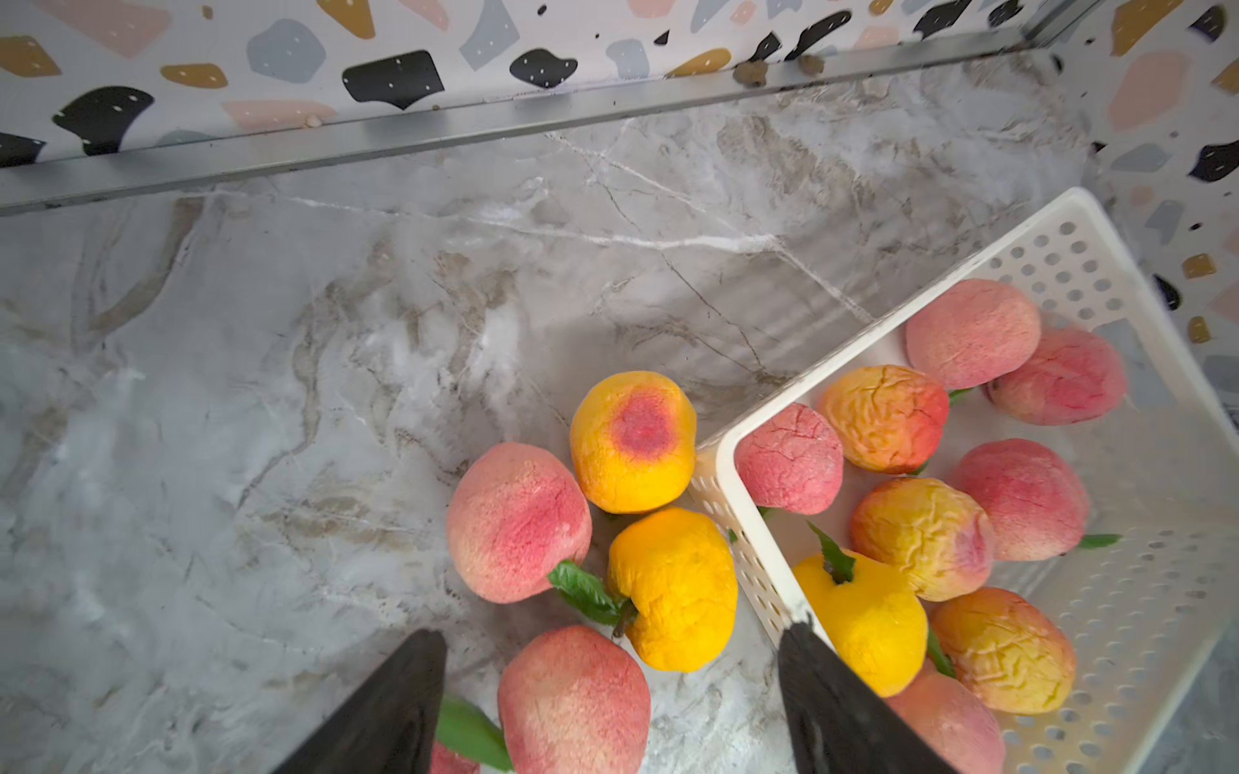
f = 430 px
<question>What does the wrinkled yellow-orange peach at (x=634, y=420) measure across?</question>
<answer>Something like 6.2 centimetres.</answer>
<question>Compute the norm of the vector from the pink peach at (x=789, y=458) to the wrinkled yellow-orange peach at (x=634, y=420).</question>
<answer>Just about 9.0 centimetres.</answer>
